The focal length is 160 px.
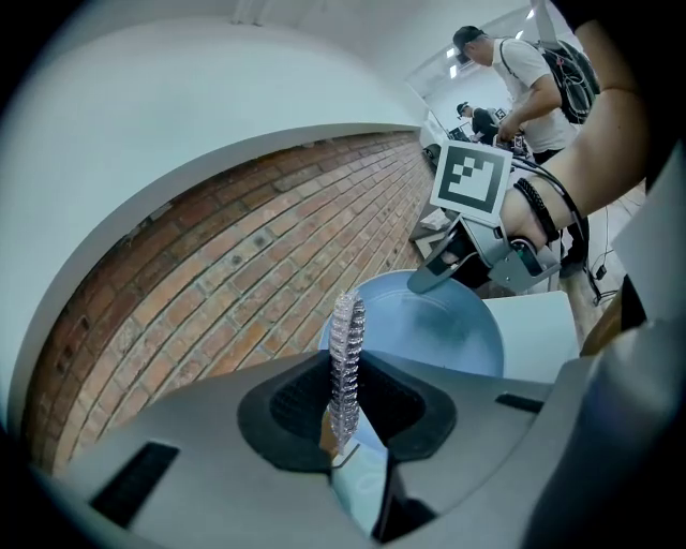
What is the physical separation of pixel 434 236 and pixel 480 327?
796 millimetres

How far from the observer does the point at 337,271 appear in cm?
58.6

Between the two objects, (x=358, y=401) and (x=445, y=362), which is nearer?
(x=358, y=401)

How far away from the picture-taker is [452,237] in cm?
14.5

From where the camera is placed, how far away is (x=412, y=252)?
0.94 metres

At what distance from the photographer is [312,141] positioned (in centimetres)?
57.0

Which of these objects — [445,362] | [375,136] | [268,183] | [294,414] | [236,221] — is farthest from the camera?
[375,136]

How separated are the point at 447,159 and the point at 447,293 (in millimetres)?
160

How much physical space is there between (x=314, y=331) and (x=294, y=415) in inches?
17.95

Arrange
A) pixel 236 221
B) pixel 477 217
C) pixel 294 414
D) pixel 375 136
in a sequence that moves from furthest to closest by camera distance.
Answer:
pixel 375 136 → pixel 236 221 → pixel 477 217 → pixel 294 414

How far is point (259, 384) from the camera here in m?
0.06

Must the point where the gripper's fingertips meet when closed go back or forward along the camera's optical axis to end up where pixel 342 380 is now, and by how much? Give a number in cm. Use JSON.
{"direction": "back", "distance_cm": 2.2}

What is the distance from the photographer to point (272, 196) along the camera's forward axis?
1.580 feet

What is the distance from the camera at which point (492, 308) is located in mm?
313

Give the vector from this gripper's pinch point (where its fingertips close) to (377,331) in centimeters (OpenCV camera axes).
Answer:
(4.6, 3.6, 12.7)

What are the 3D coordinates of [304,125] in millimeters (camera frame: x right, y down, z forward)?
(-128, -504, 432)

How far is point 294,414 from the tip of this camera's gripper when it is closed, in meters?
0.06

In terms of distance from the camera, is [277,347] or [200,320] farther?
[277,347]

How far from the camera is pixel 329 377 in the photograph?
92 mm

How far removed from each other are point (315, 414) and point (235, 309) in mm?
397

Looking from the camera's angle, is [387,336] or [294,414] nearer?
[294,414]

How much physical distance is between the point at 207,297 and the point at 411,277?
453mm

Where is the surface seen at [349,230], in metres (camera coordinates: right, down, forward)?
(0.031, -0.182, 0.662)

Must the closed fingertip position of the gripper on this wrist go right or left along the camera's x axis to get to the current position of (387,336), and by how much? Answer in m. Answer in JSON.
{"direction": "right", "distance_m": 0.061}

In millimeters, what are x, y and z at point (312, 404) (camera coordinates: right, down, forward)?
(-17, 73, 75)

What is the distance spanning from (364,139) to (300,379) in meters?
1.28

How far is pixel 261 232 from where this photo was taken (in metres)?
0.45
